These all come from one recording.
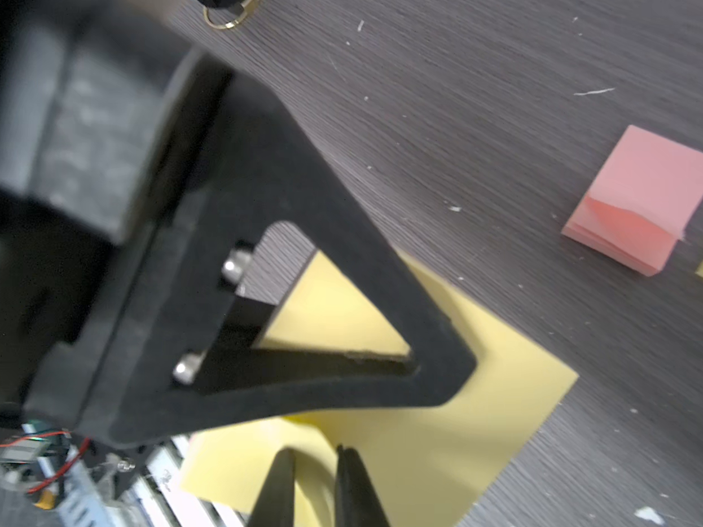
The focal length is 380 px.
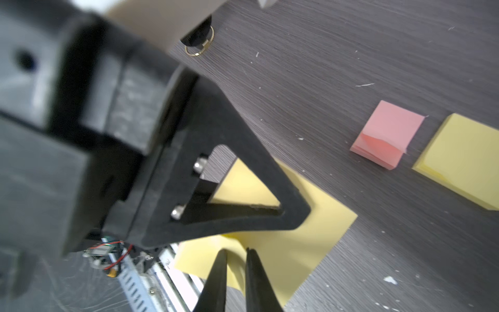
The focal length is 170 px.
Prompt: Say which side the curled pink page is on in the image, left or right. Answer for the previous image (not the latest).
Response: right

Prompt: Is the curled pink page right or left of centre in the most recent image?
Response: right

